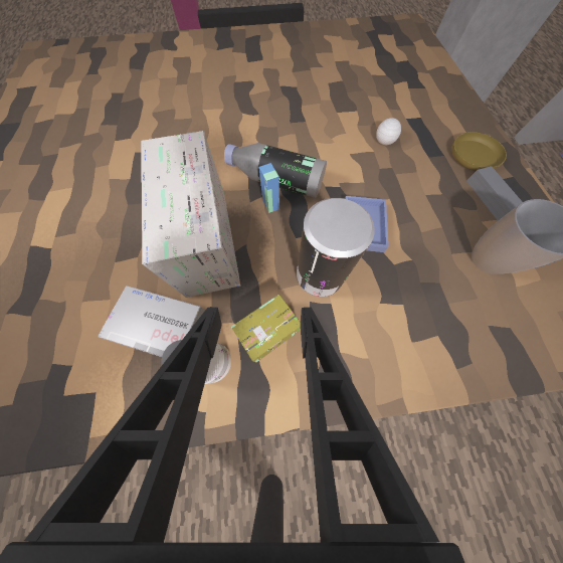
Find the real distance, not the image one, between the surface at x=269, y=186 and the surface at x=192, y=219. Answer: 12.9 centimeters
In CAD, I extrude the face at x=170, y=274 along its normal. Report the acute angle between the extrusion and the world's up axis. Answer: 90°
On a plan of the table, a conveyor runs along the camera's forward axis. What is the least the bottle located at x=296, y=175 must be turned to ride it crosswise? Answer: 20°
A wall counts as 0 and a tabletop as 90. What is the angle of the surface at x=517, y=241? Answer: 1°
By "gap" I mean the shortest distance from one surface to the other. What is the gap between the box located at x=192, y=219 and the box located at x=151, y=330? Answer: 1.1 centimeters
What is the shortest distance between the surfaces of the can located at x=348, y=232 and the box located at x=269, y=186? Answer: 9.5 centimeters
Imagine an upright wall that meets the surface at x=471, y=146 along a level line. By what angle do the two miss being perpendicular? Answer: 1°
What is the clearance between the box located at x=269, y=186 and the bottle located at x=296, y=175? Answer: 0.8 centimeters
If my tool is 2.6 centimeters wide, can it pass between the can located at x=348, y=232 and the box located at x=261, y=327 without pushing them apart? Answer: Yes
